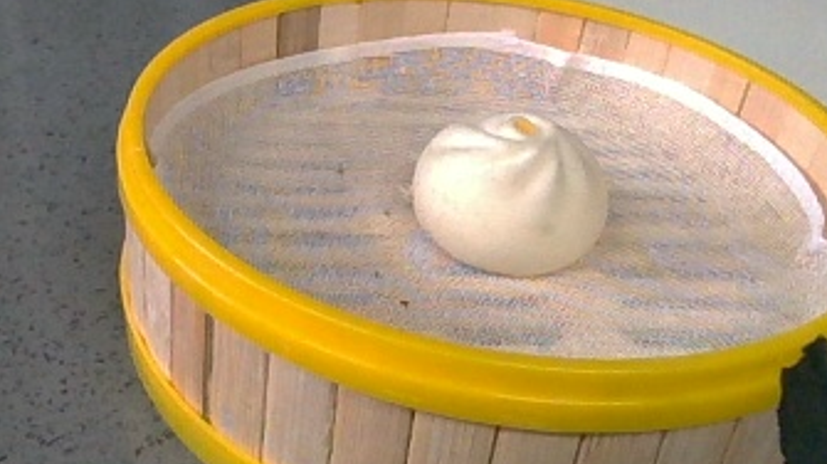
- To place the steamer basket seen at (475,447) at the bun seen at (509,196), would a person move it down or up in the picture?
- up
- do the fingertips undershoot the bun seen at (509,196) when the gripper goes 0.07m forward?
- yes
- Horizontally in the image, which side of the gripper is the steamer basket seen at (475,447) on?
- right
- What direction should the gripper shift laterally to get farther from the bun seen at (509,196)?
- left
